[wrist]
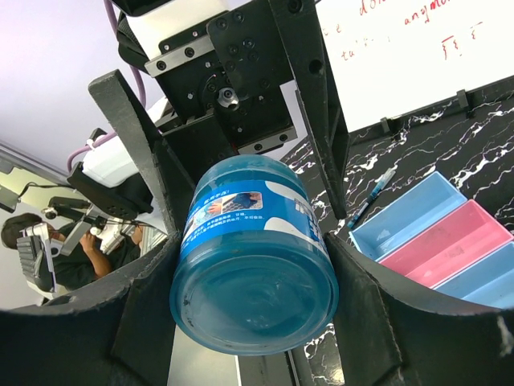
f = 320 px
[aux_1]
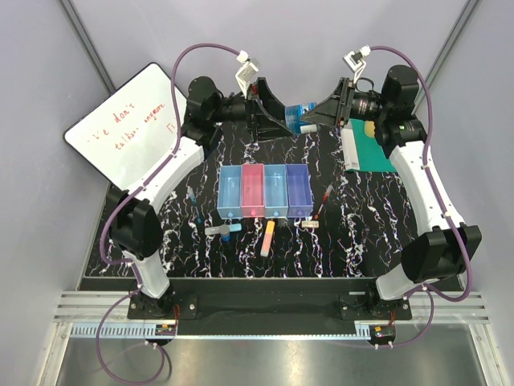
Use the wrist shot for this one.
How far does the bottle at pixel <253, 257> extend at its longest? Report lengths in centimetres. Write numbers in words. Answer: nine centimetres
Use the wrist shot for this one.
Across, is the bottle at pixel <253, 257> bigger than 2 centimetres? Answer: yes
